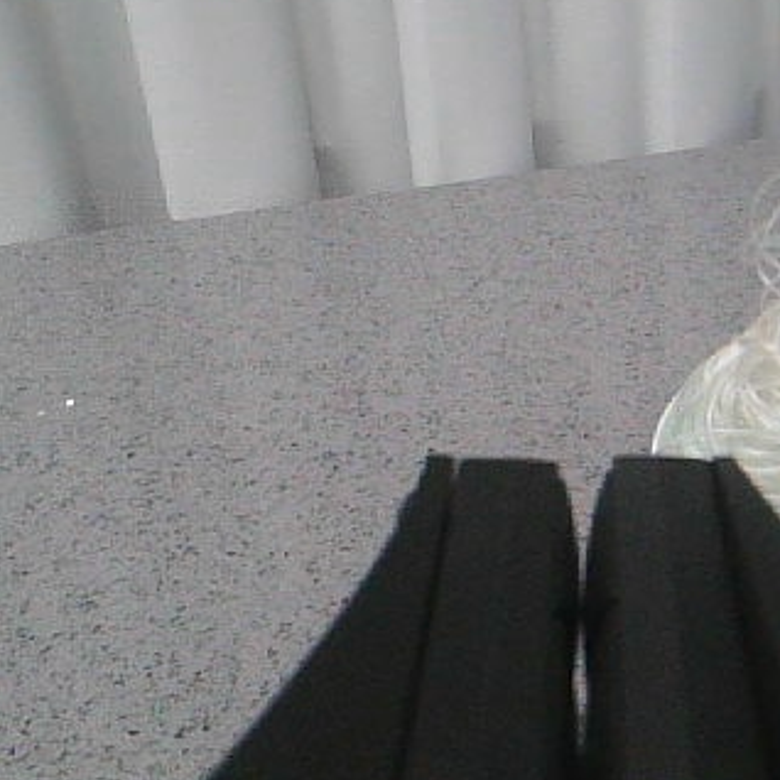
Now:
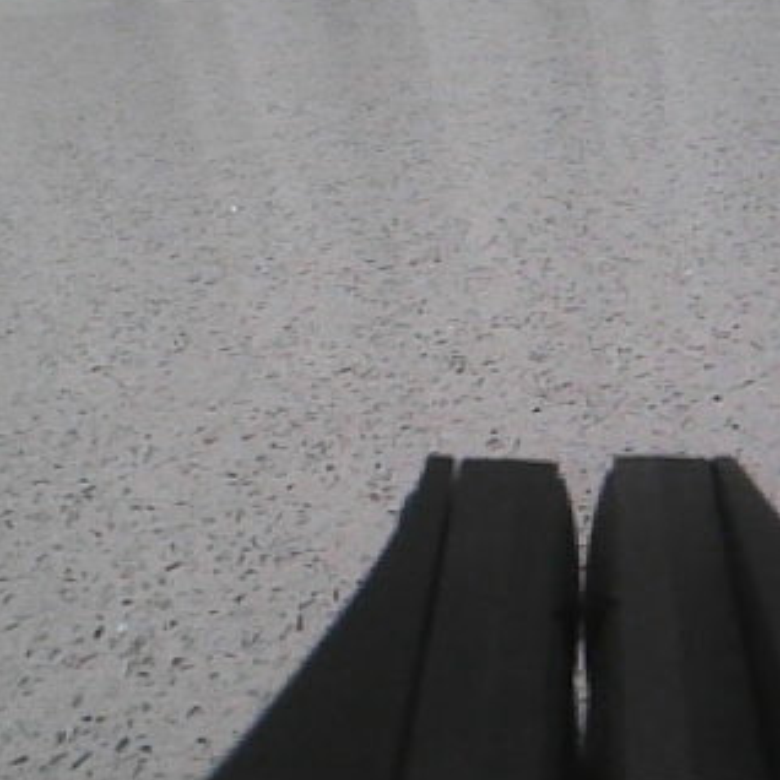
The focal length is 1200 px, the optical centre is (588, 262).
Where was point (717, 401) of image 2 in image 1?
out of view
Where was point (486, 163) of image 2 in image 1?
[247, 542]
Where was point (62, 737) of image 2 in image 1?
out of view
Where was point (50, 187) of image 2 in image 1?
out of view
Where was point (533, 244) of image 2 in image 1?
hidden
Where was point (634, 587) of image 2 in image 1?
on the gripper
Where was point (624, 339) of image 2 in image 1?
out of view
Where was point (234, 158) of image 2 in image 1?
out of view
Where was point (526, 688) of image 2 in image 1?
on the gripper
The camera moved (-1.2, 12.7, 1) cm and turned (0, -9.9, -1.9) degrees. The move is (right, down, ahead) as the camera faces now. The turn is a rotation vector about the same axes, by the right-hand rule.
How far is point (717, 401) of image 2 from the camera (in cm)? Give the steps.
Match in image 1: out of view, so can't triangulate
Depth by eye ≈ 26.8 cm
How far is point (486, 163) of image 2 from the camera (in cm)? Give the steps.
Match in image 1: (247, 542)
Lens distortion: small
With the camera's turn undone = (247, 542) rotated by (0, 9.9, 1.9) degrees = (454, 525)
Shift in y = 525 - 163 = 362 px
Pixels from centre = 525 - 262 = 263 px
Depth = (focal length * move down - pixels from centre * move ahead) / shift = (1200 * 12.7 - 263 * 1) / 362 = (15240 - 263) / 362 = 14977 / 362 = 41.4 cm
